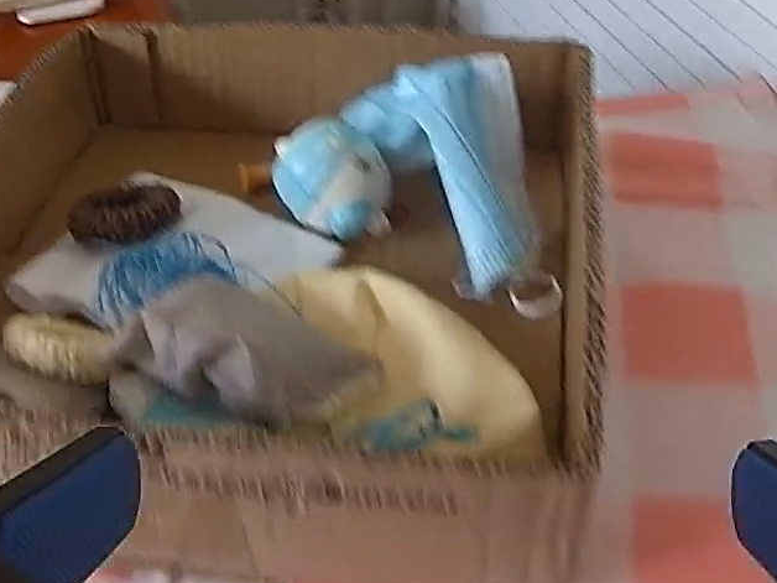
I need the image direction: is the grey cloth at 225,343 up or down from the cardboard box at 184,103 in this shot?
Answer:
Down.
Which horizontal direction does the cardboard box at 184,103 take toward the round blue-and-white plush toy in this image, right or left?
Answer:
Right.
In the image, should the grey cloth at 225,343 move up or down to reach the round blue-and-white plush toy?
Answer:
Up.
Suppose the fingers open to 30 millimeters. Is the round blue-and-white plush toy narrow enough to slip between them? Answer yes or no.
Answer:
No.
depth check: moving the cardboard box at 184,103 to the grey cloth at 225,343, does it go closer to the camera or farther from it?
Answer:
Closer.
Horizontal centring check: should the grey cloth at 225,343 move left or right, with the camera held still?
Answer:
Right.
